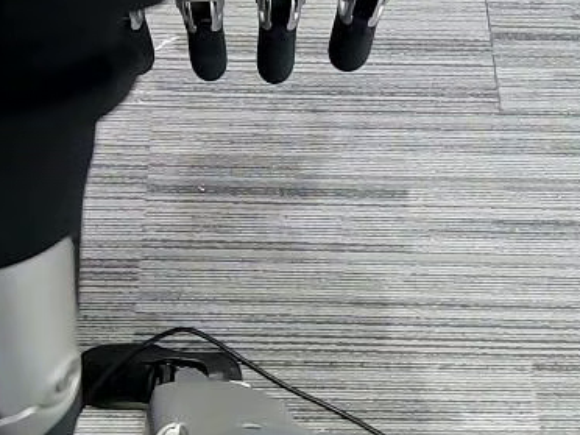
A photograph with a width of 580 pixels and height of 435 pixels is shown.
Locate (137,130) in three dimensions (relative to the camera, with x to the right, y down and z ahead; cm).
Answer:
(-19.2, -11.1, 60.3)

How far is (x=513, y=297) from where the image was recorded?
59.6cm

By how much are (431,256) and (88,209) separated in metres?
0.41

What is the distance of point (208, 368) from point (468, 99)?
455mm

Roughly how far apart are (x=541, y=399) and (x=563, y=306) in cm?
10.6

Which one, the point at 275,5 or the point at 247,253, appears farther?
the point at 247,253

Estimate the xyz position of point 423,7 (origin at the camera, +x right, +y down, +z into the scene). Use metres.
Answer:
(0.179, -0.286, 0.674)

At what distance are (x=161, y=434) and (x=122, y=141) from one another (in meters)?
0.41

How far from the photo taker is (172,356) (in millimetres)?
520

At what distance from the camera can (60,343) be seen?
0.07 m

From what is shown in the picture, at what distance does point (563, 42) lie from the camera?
67.8 cm

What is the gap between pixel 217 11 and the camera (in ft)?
0.56

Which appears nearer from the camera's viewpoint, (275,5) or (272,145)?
(275,5)

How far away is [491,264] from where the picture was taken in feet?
1.97

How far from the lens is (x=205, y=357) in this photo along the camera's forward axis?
0.53 metres

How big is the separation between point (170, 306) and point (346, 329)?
200 mm

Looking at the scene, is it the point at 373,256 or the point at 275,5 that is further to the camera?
the point at 373,256

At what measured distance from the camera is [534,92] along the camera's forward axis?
0.66 m

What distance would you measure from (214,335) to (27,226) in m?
0.51

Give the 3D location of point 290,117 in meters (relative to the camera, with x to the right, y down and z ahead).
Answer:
(0.001, -0.128, 0.624)

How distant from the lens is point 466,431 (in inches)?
22.08
